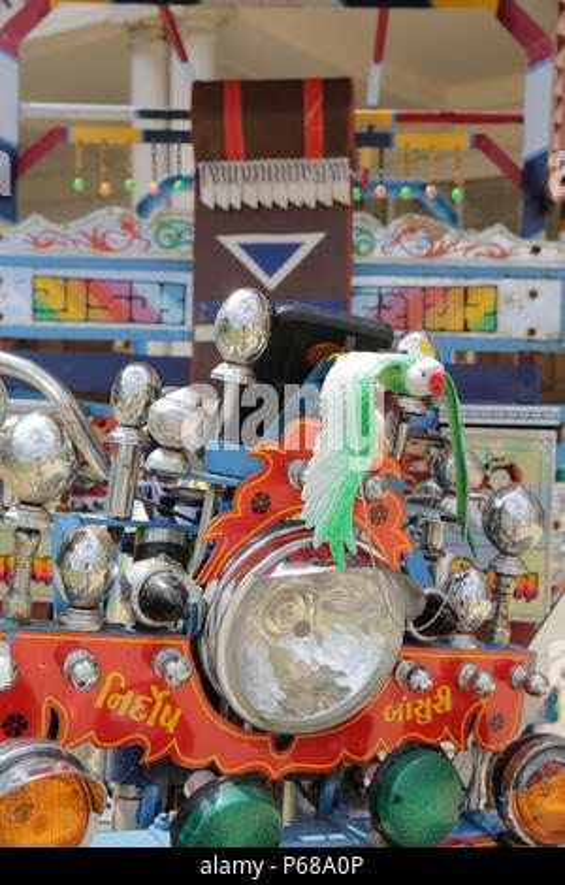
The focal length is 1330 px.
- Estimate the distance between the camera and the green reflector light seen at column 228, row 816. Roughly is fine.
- 1.13 m.
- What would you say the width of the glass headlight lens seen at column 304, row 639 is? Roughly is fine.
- Just about 0.17 m.
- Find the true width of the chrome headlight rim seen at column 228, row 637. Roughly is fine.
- It's about 0.17 m across.
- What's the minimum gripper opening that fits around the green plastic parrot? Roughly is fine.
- Best guess: 0.14 m.
